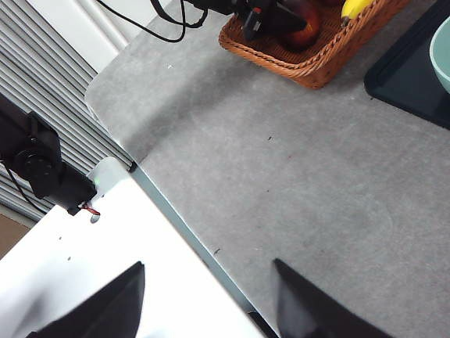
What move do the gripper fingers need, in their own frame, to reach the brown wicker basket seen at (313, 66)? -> right: 4.6 inches, up: 2.1 inches and forward: 11.8 inches
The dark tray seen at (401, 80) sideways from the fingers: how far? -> right: 8.5 inches
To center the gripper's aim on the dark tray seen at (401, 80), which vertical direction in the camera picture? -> up
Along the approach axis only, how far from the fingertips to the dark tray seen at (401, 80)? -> about 11.8 inches
